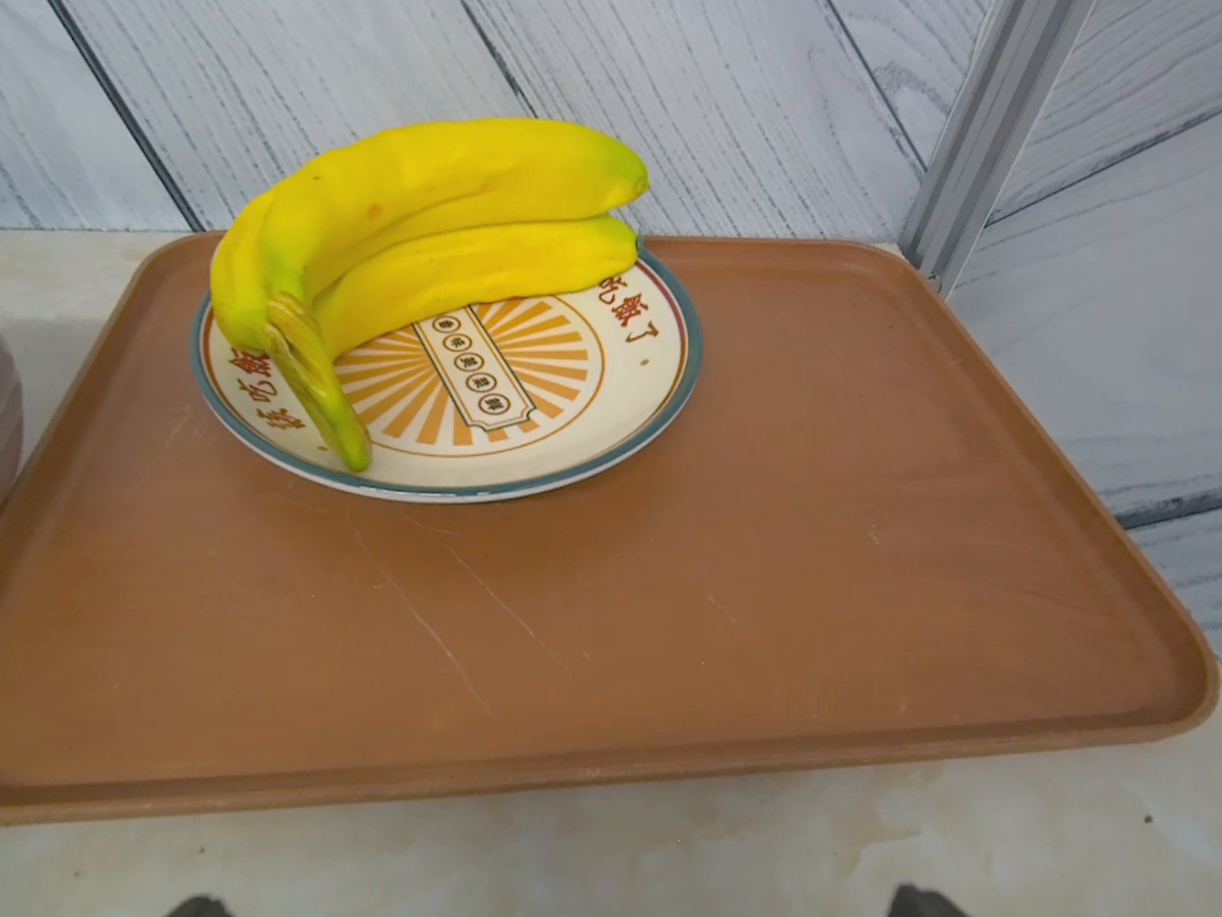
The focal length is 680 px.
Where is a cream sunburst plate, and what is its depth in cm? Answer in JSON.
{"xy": [514, 395], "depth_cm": 27.0}
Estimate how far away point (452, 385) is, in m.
0.273
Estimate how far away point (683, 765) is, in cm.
18.3
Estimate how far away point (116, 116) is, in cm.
34.5
